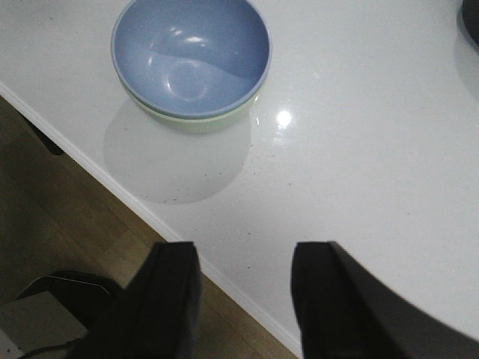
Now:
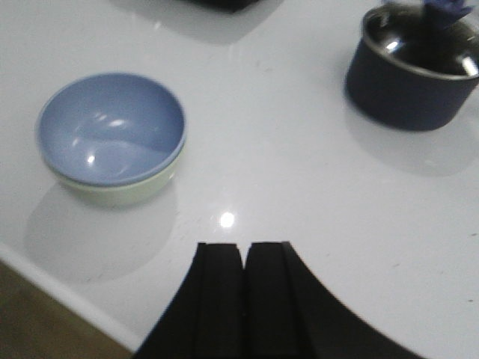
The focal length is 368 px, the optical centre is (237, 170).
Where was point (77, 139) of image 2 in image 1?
[152, 56]
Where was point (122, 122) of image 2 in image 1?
[199, 39]
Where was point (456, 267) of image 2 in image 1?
out of view
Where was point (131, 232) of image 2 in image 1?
[204, 160]
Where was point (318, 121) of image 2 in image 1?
[419, 51]
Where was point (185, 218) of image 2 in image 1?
[258, 153]
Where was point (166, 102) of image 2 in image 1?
[250, 21]
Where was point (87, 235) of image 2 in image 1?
[162, 158]
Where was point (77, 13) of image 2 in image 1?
out of view
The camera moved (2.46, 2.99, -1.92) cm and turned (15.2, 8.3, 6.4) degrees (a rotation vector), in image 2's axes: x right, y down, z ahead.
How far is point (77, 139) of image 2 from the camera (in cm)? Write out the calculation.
Match in image 1: (152, 56)
Lens distortion: small
Without the rotation = (152, 56) rotated by (-15.2, -8.3, -6.4) degrees = (91, 167)
Parallax in y = 167 - 139 = 28 px
Pixels from centre = 167 - 170 = -3 px
Depth = (focal length · move down - pixels from centre · move ahead) / parallax = (368 · 2.99 - (-3) · (-1.92)) / 28 = (1100.32 - 5.76) / 28 = 1094.56 / 28 = 39.1 cm
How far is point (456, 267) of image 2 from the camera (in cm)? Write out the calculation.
Match in image 1: out of view, so can't triangulate
Depth ≈ 36.7 cm
